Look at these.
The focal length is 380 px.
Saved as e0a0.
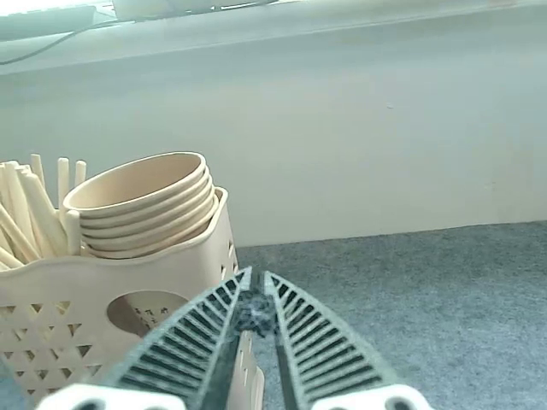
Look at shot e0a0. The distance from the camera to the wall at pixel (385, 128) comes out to 42.8 cm.
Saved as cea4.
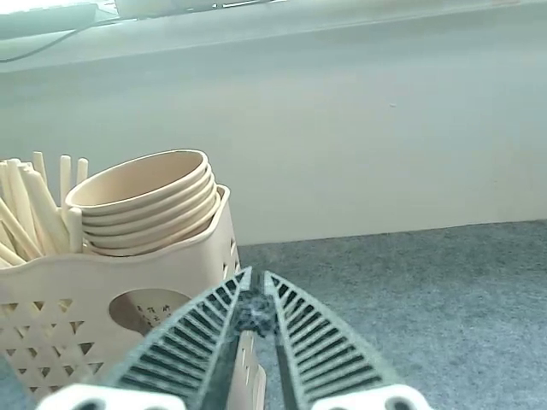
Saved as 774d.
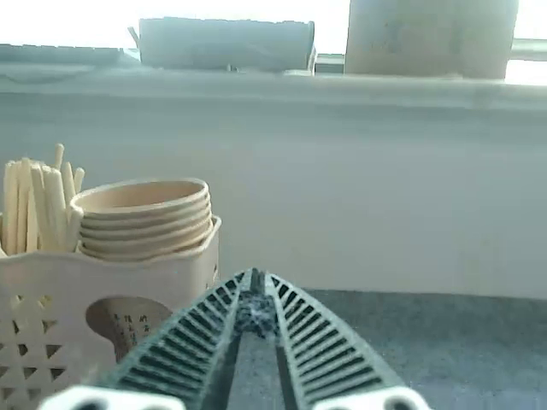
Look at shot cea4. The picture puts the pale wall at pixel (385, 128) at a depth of 42.7 cm.
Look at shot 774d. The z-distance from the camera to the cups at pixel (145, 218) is 19.2 cm.
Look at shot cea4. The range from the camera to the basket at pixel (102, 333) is 21.2 cm.
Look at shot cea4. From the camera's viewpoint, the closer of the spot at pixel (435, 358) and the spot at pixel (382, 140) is the spot at pixel (435, 358).
